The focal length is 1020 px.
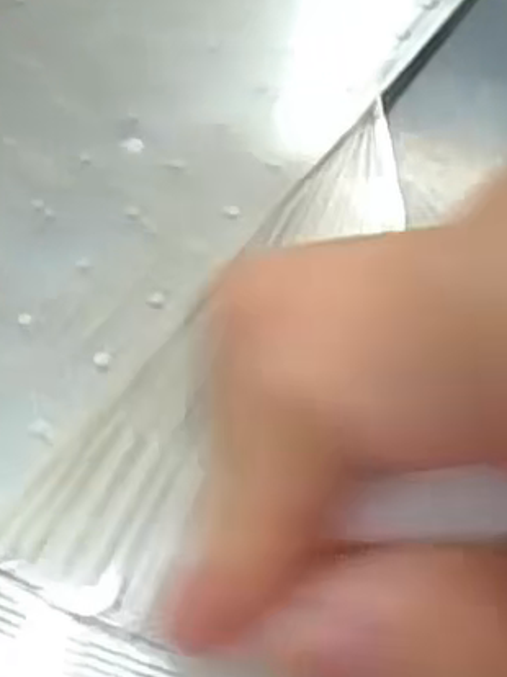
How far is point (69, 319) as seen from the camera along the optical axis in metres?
0.195

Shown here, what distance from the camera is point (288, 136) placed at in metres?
0.235

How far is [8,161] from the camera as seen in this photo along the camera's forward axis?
8.80 inches

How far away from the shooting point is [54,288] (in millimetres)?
200

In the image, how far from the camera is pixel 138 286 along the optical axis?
7.88 inches

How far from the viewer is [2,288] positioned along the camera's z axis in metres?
0.200

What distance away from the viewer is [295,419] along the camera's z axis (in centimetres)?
9.9
